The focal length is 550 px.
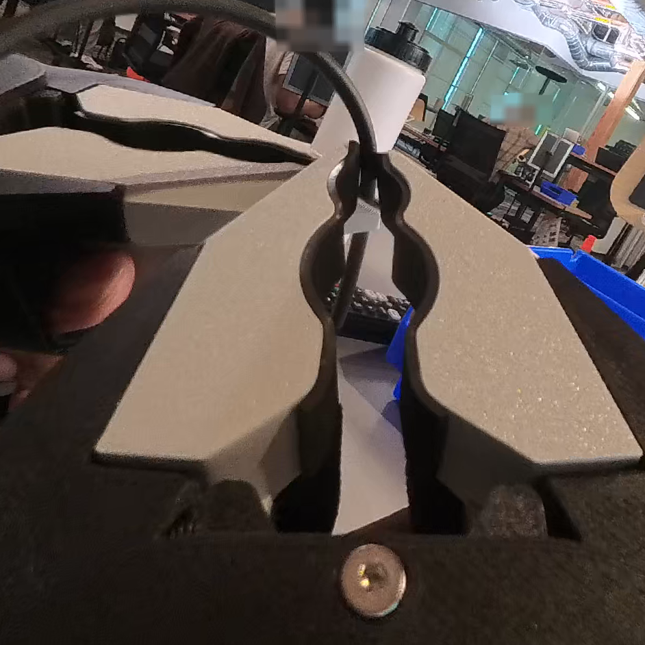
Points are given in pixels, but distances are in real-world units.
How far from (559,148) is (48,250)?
146.78 inches

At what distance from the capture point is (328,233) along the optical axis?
10.1cm

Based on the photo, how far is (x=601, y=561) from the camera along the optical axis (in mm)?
56

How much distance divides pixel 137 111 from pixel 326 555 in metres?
0.14

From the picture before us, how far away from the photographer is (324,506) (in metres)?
0.25

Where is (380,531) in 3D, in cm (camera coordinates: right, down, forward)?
(2.8, 8.3, 25.9)

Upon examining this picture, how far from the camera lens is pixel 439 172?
429.4cm

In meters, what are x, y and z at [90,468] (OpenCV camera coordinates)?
(-0.026, 0.015, 0.071)

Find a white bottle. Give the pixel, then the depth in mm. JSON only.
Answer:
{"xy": [389, 92], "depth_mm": 458}

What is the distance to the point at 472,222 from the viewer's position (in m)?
0.10

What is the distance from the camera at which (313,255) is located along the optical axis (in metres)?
0.10

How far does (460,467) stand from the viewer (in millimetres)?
75

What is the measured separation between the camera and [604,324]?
8.1 cm
